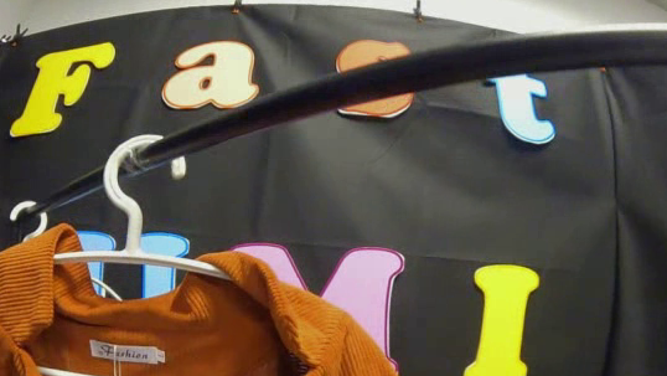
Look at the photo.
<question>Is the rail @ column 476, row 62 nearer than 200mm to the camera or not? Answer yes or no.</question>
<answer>yes</answer>
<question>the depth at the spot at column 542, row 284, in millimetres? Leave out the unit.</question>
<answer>735</answer>
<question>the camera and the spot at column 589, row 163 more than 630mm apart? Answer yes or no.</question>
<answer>yes</answer>
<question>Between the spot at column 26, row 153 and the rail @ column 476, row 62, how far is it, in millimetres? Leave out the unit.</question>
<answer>1029</answer>
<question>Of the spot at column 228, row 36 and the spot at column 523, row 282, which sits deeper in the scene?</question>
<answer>spot at column 228, row 36</answer>
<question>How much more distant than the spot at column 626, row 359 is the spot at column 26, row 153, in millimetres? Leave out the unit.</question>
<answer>127</answer>
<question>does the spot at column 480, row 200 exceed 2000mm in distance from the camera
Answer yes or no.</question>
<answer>no</answer>
